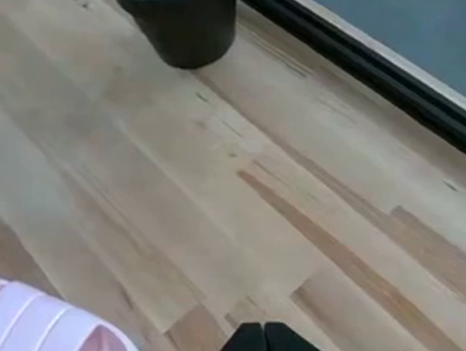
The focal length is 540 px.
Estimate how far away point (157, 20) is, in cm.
47.3
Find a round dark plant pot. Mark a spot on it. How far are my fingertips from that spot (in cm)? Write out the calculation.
Where the fingertips would meet: at (270, 345), depth ≈ 10.9 cm
Round dark plant pot: at (182, 10), depth ≈ 45.6 cm
Forward = object depth - fingertip depth = 45.6 - 10.9 = 34.7 cm
Right of the fingertips ≈ -4.1 cm
Down from the fingertips ≈ -22.5 cm
Total distance = √(forward² + right² + down²) = √(34.7² + (-4.1)² + (-22.5)²) = 41.6 cm
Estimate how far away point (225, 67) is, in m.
0.53
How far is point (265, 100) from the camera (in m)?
0.50
